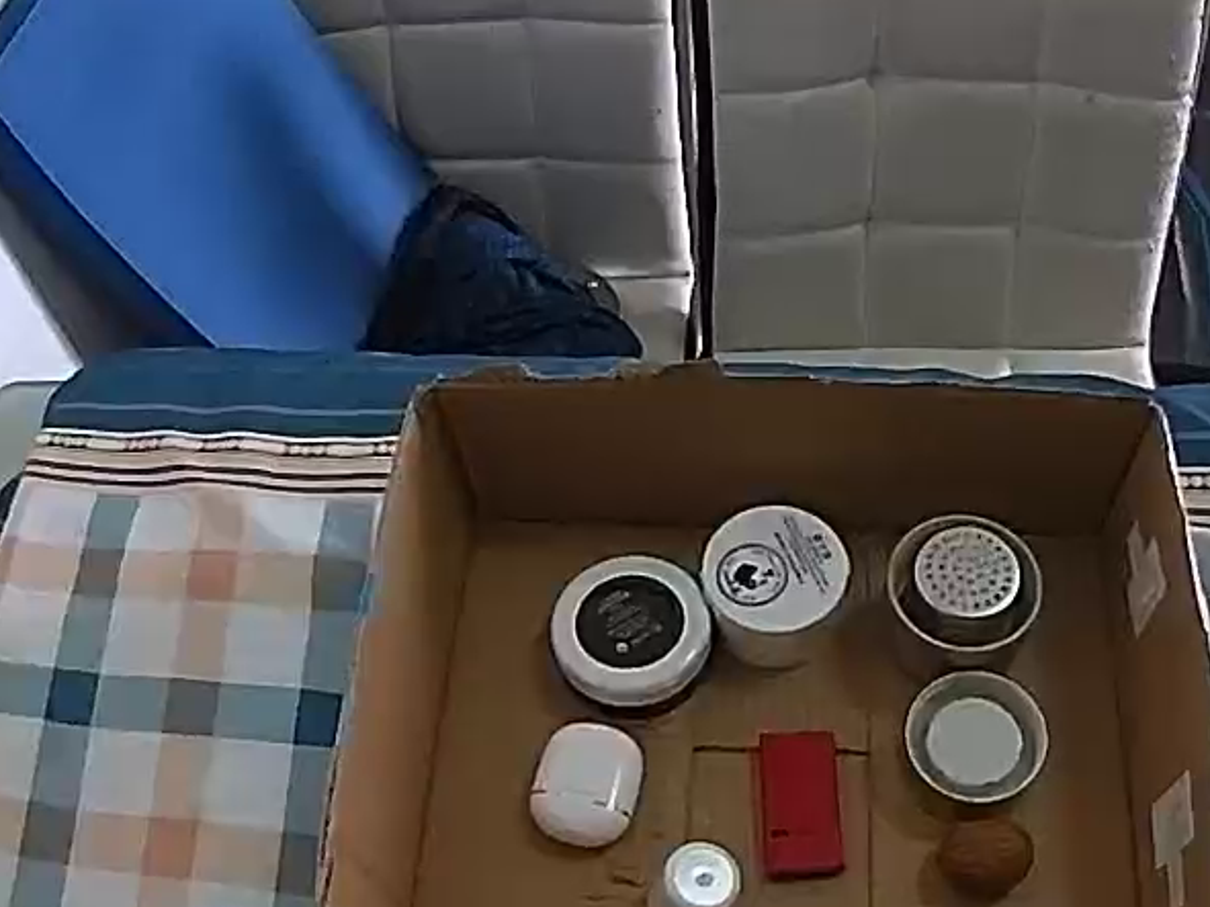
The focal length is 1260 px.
Operator: the round tin at pixel 975,736 broader than 30mm
Robot: yes
Operator: Tell me: the black-topped jar or the small white cap, which is nearer the camera?
Robot: the small white cap
Operator: I'm wondering how far the small white cap at pixel 701,885 is from the black-topped jar at pixel 627,619. Measure in mm.
Robot: 138mm
Operator: What is the Euclidean distance between the perforated tin at pixel 967,578 and the white case at pixel 584,785 in mm?
Robot: 192mm
Operator: Before I pick it up, is the white-lidded tub wider than 40mm?
Robot: yes
Operator: Give me the range from the camera to the perforated tin at pixel 967,578. Measure in mm.
Robot: 556mm
